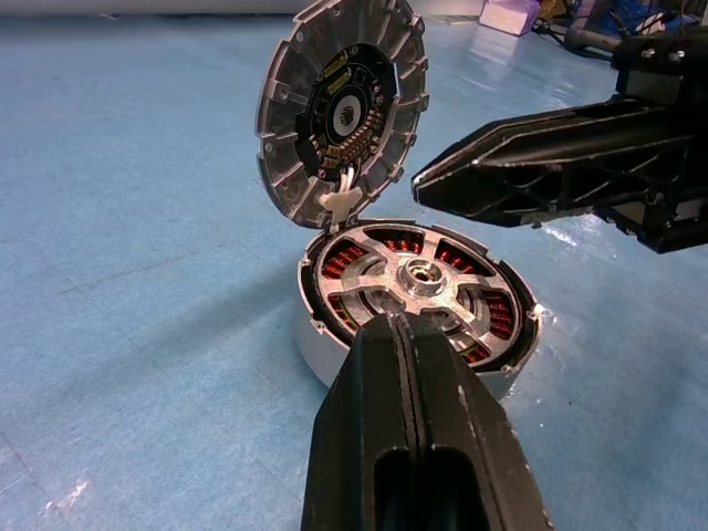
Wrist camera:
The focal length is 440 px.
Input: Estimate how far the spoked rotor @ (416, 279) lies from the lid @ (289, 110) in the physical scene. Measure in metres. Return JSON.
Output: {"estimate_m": 0.076}
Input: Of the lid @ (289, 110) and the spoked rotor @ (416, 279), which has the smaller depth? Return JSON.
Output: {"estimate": "lid"}
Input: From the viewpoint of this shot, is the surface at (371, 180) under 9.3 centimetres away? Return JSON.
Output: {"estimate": false}
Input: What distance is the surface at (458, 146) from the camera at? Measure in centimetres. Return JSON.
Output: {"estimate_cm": 12.9}
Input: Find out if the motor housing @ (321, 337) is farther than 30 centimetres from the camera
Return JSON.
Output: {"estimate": false}
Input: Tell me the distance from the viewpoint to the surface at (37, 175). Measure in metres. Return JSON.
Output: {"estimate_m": 0.240}
